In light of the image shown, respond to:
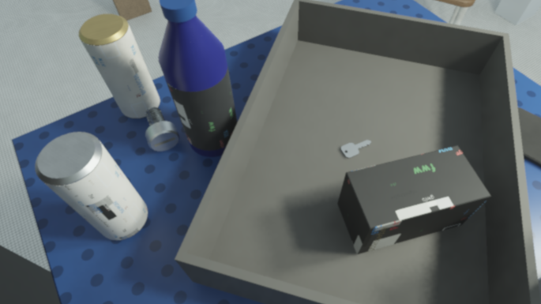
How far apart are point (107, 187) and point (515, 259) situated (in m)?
0.38

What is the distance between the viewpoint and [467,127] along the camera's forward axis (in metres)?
0.47

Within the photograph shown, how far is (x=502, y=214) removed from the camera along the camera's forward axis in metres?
0.36

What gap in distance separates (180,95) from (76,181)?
0.413ft

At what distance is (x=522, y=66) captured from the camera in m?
1.76

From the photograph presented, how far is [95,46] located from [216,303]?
29.7 centimetres

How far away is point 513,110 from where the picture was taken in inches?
15.56

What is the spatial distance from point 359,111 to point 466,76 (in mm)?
182

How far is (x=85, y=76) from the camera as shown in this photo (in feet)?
5.94

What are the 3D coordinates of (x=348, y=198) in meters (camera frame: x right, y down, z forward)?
(0.081, 0.048, 0.369)

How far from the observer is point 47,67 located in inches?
73.04

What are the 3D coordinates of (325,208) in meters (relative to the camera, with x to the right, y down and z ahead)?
(0.064, 0.065, 0.416)

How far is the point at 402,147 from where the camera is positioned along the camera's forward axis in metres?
0.46

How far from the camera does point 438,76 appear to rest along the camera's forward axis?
1.723ft

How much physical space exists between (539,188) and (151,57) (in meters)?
1.81

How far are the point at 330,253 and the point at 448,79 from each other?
326 millimetres

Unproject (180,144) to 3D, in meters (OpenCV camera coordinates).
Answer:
(-0.116, -0.010, 0.476)

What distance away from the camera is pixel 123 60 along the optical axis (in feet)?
1.37
